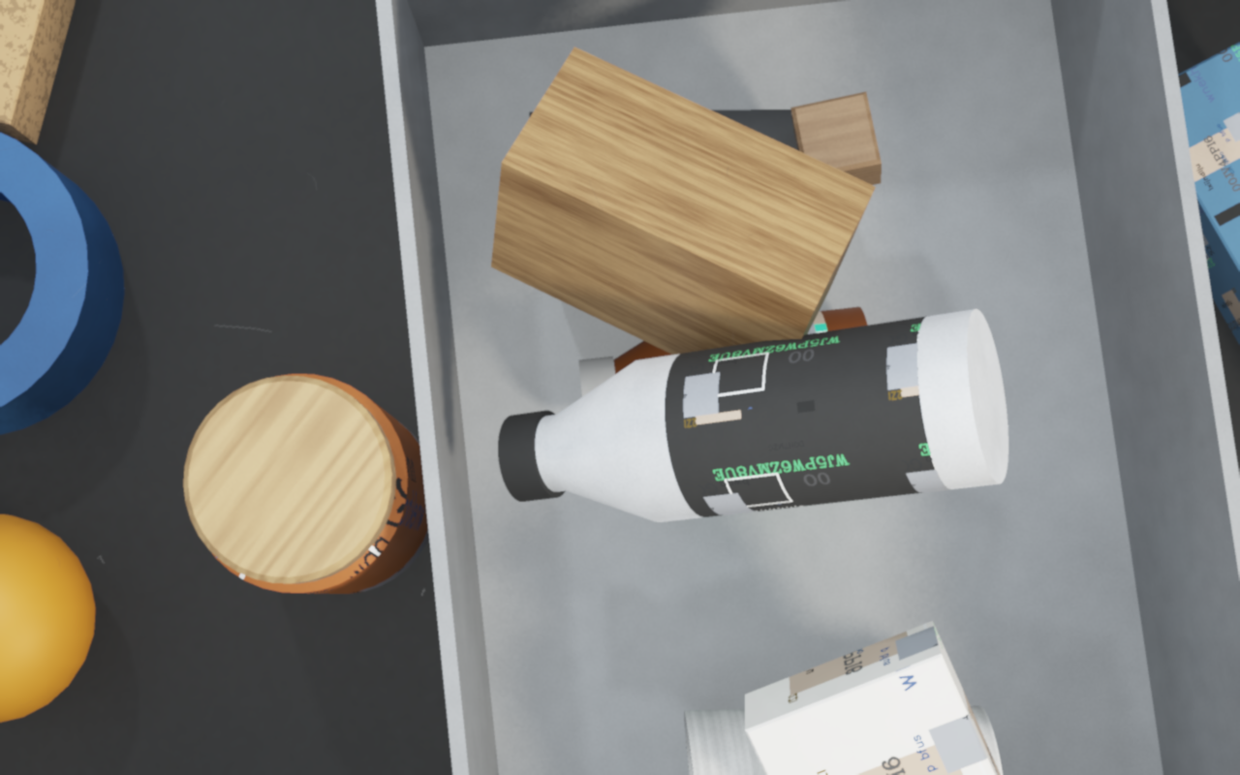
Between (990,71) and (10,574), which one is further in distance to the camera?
(990,71)

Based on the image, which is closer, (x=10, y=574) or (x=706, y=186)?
(x=706, y=186)

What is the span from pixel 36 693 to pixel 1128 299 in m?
0.418

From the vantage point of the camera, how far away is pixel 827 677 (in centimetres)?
59.8

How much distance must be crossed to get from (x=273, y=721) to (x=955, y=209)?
1.084ft

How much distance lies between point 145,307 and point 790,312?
0.282 metres

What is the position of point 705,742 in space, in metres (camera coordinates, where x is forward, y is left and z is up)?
(0.621, -0.030, -0.123)

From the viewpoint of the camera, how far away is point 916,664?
0.577m

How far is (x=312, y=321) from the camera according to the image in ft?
2.298

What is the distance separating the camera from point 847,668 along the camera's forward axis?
59.8cm

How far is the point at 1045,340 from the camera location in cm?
69.6

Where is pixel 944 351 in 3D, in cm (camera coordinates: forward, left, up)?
(53.2, -9.7, 1.1)

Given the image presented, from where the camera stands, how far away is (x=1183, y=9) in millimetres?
714

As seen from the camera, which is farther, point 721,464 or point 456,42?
point 456,42

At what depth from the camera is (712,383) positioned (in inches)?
22.06

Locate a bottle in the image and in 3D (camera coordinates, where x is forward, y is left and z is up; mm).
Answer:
(776, 424), at (548, -48, -11)

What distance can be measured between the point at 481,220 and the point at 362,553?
0.579 feet

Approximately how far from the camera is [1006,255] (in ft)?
2.295
